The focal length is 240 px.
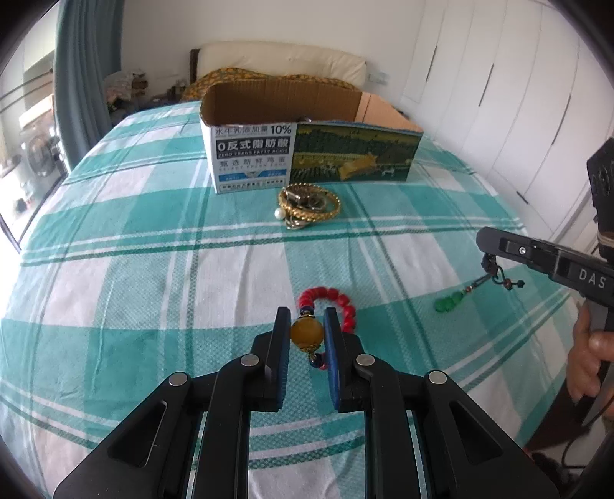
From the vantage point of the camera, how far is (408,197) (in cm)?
29.9

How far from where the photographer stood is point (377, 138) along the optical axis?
9.93 inches

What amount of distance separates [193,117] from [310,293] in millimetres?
486

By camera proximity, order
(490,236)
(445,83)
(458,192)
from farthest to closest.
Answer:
(445,83) → (458,192) → (490,236)

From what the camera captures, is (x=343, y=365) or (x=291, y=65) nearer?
(x=343, y=365)

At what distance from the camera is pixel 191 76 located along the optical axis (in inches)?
61.52

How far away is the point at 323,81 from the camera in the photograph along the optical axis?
1767 mm

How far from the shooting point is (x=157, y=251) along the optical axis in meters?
0.185

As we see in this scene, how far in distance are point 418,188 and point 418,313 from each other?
0.731ft

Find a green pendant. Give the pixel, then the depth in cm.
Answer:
(449, 303), 18.9 cm

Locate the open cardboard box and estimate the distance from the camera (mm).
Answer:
(307,153), 245 mm

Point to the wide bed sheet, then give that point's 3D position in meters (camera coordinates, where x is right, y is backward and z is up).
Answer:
(153,268), at (-0.130, -0.172, -0.012)

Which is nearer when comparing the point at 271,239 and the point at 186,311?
the point at 186,311

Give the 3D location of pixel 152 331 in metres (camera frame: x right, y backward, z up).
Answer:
(-0.110, -0.138, -0.055)

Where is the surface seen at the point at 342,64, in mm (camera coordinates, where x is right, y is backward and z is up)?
(374, -1777, 1889)

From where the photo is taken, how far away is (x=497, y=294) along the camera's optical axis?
0.206m

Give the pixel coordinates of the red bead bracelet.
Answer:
(338,299)

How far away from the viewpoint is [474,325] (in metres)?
0.177

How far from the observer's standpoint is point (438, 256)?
231 mm

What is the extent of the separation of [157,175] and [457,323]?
15.21 inches

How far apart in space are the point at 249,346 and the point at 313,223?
0.136 meters
